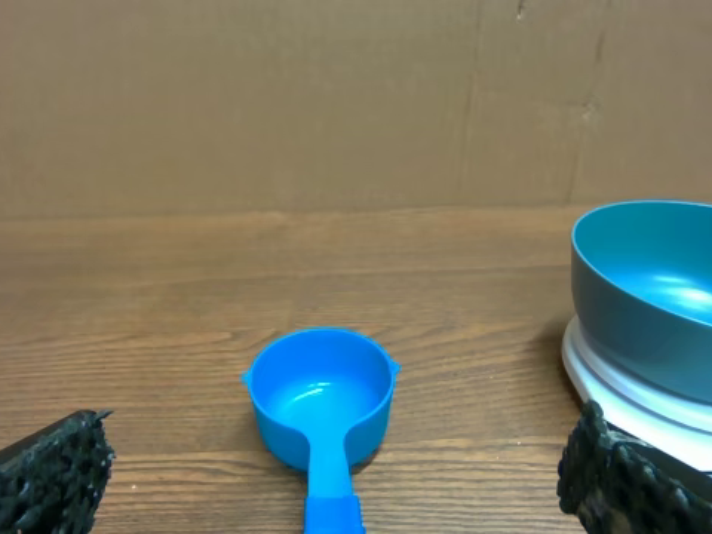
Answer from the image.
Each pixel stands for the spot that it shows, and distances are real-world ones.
Operator: Point 548,261 is how far from point 500,241?
Robot: I'd say 2.3 in.
Operator: between point 218,193 and point 208,258 which is further from camera
Robot: I'd go with point 218,193.
Operator: From this vantage point, how far off is point 172,37?
Robot: It's 20.0 in away.
Operator: Which is at less depth: point 475,488 or point 500,241?
Robot: Point 475,488, it seems.
Operator: I'd like the distance from the camera to point 693,71.
Robot: Point 693,71 sits about 22.1 in away.
